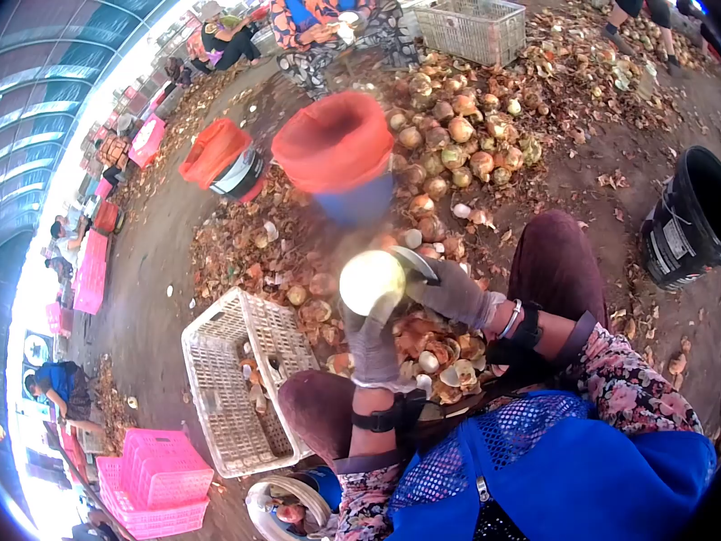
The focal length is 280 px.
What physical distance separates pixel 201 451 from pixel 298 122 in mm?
1481

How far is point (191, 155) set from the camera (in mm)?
1086

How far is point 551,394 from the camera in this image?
9.38 inches

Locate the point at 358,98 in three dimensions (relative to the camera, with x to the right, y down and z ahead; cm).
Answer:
(-0.5, -48.0, 67.0)

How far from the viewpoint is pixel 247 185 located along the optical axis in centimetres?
117.2

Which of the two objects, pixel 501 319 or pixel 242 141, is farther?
pixel 242 141

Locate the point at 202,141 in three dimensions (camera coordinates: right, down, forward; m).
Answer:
(-0.764, -0.612, 1.068)

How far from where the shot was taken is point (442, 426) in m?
0.410

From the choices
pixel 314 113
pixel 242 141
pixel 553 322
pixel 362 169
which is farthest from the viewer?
pixel 242 141

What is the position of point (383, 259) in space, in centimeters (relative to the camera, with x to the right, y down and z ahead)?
(2.9, -1.4, 35.0)

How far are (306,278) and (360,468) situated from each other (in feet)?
2.446

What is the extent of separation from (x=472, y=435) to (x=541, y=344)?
0.474 feet

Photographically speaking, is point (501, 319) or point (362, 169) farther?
point (362, 169)

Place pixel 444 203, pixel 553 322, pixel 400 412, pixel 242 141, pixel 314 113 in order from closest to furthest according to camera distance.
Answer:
pixel 553 322
pixel 400 412
pixel 314 113
pixel 444 203
pixel 242 141

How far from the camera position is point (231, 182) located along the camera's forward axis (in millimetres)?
1111

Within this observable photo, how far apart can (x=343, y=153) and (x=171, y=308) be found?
1397 mm

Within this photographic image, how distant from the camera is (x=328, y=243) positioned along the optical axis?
100.6cm

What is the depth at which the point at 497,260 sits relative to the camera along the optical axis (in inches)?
29.79

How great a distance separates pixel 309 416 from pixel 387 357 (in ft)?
0.533

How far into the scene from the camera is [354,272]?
0.355 metres

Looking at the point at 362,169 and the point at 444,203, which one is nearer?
the point at 362,169

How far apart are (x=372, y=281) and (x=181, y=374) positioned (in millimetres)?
1391

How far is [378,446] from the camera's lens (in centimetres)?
32.7
